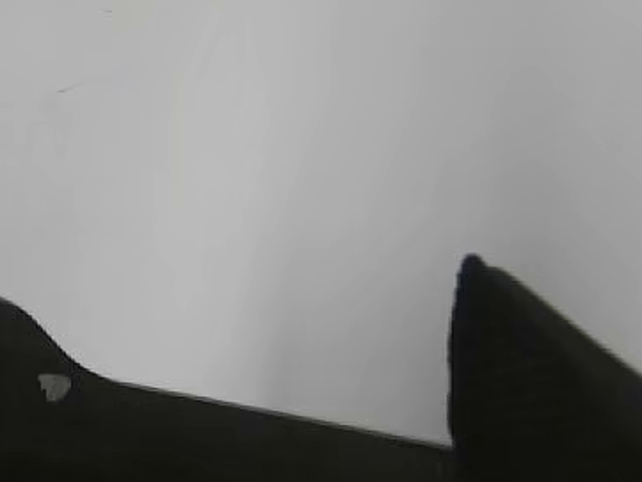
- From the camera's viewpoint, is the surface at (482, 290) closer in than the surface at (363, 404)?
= Yes
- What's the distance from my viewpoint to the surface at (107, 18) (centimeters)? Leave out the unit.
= 39.8
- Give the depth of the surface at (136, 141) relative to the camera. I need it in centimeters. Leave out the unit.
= 38.0
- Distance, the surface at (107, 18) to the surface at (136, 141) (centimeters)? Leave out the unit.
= 6.6
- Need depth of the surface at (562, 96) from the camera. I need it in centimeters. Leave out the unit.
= 38.7
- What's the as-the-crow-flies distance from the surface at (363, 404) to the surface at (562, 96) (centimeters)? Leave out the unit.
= 15.8
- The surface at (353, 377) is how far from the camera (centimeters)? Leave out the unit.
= 35.1
